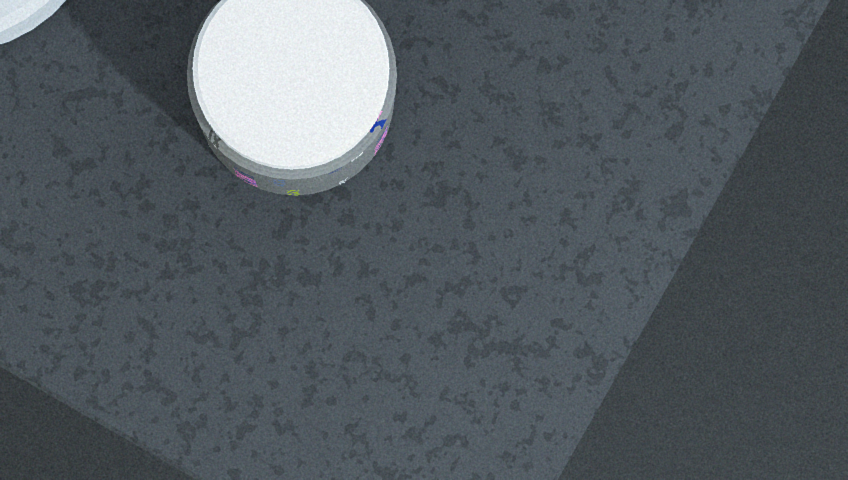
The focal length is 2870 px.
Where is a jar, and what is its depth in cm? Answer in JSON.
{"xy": [293, 90], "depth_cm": 107.3}
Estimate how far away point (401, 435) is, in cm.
115.9
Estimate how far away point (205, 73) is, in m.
1.072
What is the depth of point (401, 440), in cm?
115.9
